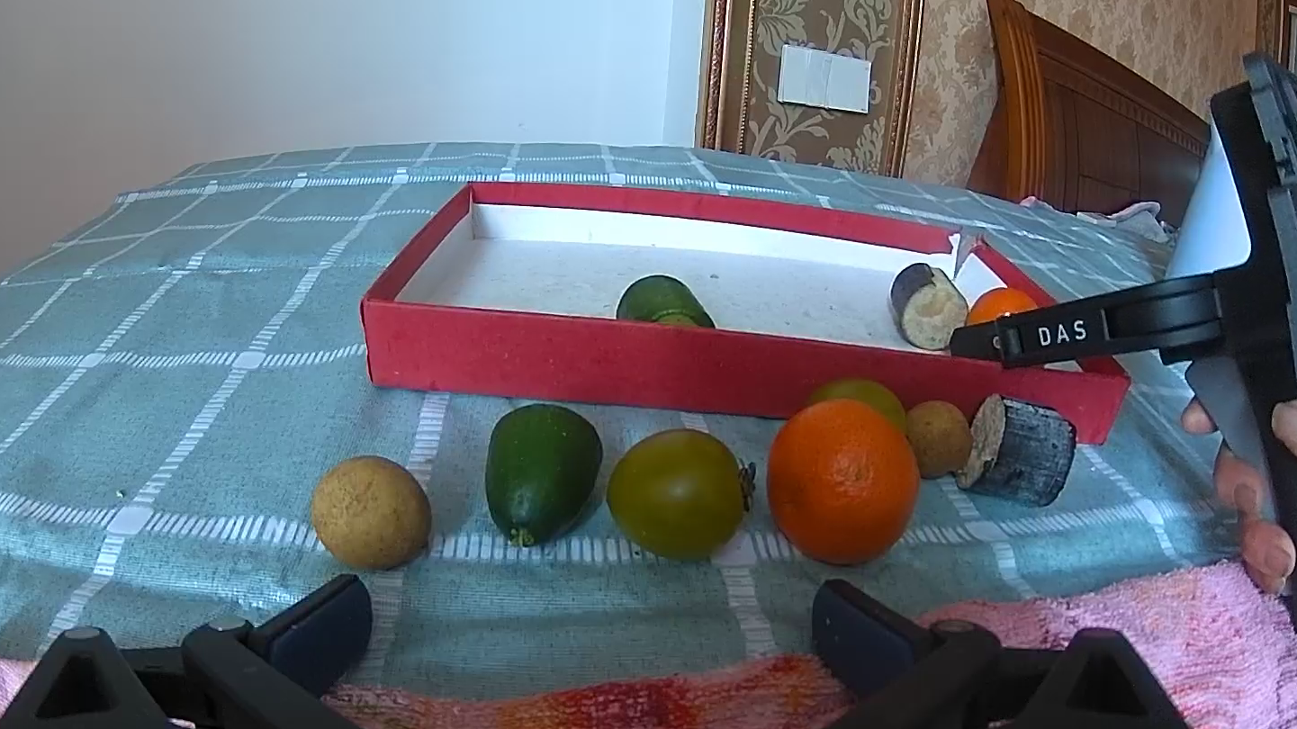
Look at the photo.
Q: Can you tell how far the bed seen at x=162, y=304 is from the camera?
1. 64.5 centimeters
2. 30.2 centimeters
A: 2. 30.2 centimeters
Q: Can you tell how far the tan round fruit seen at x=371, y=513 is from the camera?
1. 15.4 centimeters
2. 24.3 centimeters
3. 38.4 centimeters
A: 1. 15.4 centimeters
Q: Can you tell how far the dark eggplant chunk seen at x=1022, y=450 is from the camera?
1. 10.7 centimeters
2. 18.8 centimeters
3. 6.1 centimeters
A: 2. 18.8 centimeters
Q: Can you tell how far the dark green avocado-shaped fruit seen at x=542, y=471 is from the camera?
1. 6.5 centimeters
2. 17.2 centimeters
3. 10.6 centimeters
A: 2. 17.2 centimeters
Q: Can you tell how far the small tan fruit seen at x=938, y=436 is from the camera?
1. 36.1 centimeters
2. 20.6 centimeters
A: 2. 20.6 centimeters
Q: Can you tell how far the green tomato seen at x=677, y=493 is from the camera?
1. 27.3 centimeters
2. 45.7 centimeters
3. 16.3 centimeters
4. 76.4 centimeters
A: 3. 16.3 centimeters
